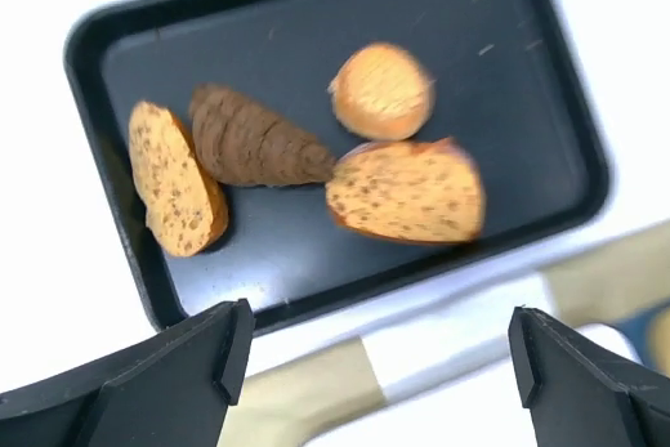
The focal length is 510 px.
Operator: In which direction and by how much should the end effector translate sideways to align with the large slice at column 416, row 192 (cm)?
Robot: Looks like 1.7 centimeters to the right.
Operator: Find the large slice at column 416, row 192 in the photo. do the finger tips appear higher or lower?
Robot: In the photo, the finger tips appear lower than the large slice at column 416, row 192.
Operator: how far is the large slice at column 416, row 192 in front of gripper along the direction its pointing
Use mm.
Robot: Estimated 178 millimeters.
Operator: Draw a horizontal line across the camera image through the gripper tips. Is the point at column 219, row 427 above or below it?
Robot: The point at column 219, row 427 appears below the gripper tips in the camera image.
